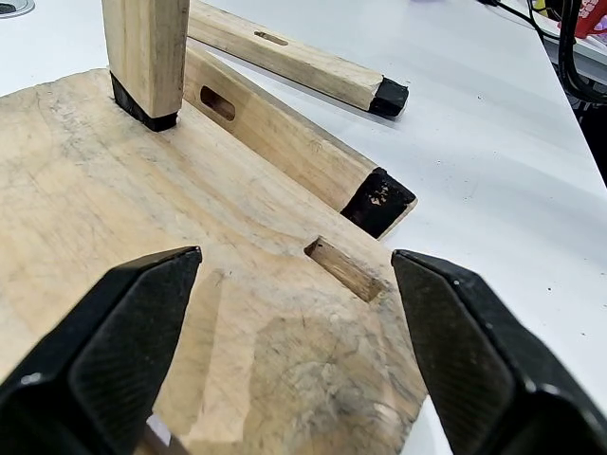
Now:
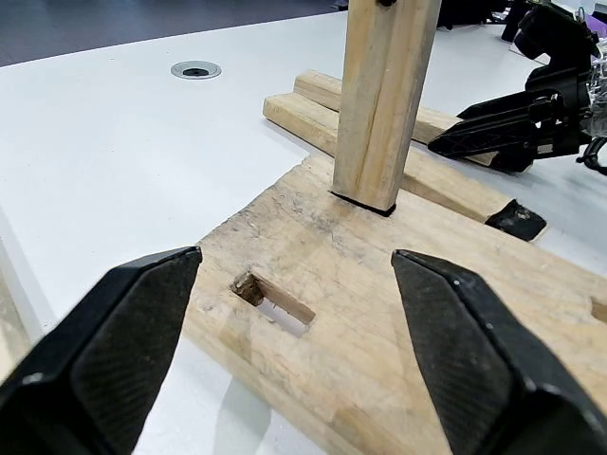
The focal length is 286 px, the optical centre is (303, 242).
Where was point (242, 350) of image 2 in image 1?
hidden
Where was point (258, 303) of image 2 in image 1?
hidden
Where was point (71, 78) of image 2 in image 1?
out of view
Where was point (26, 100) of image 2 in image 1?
out of view
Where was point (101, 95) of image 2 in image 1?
out of view
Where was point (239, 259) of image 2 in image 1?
hidden
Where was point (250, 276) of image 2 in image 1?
hidden
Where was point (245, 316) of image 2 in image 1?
hidden
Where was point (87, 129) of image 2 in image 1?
out of view
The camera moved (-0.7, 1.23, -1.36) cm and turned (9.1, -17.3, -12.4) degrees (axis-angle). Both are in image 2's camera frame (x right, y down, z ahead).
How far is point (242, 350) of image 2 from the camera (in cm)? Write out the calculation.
In image 1: hidden, so can't triangulate
Depth by eye ≈ 11.3 cm
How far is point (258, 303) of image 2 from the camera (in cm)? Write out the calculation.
In image 1: hidden, so can't triangulate
Depth by eye ≈ 14.7 cm
